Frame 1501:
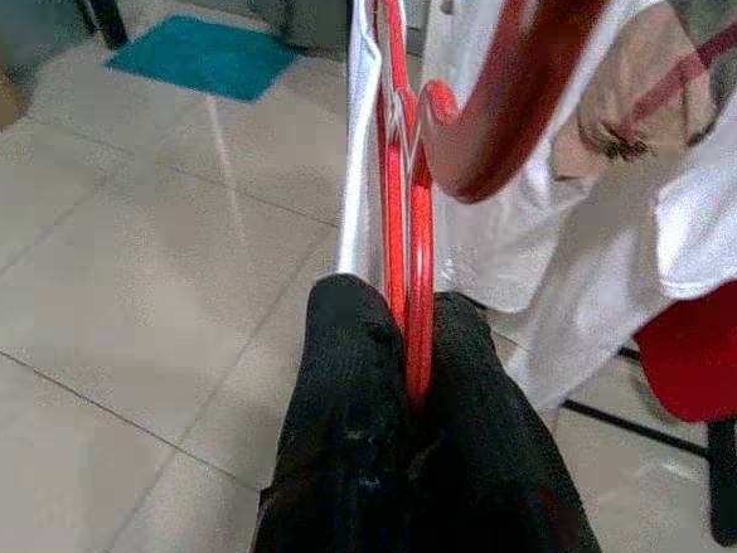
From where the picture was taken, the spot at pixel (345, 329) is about 7.2 centimetres away.
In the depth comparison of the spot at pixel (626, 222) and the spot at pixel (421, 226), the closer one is the spot at pixel (421, 226).
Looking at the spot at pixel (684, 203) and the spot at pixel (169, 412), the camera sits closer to the spot at pixel (684, 203).
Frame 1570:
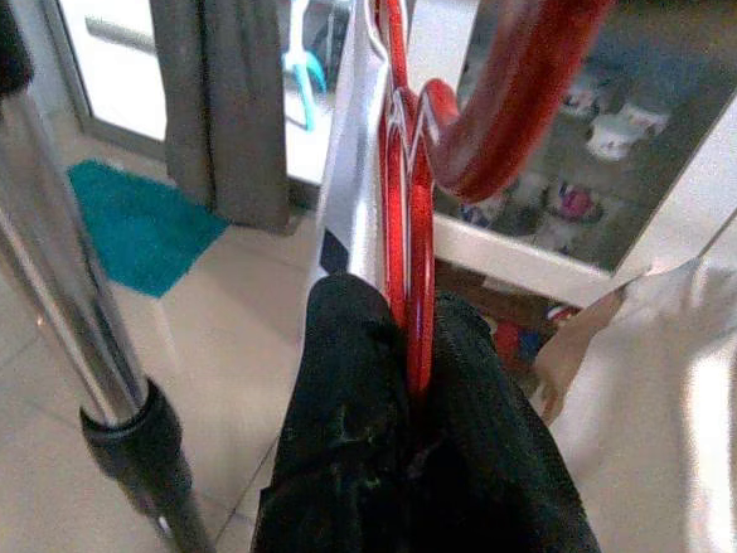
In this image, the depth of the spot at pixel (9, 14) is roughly 7.8 centimetres.
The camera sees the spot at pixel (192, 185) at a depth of 103.1 centimetres.
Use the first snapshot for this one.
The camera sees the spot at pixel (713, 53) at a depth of 31.6 centimetres.
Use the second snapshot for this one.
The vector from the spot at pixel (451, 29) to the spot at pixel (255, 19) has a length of 46.0 centimetres.
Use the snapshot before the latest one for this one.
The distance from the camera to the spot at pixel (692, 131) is 35.0 centimetres.
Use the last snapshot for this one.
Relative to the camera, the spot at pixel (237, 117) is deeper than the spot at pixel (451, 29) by 44.9 centimetres.
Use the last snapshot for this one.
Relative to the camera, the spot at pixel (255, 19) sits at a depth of 77.1 centimetres.
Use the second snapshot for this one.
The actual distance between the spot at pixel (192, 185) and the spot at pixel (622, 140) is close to 80.0 centimetres.
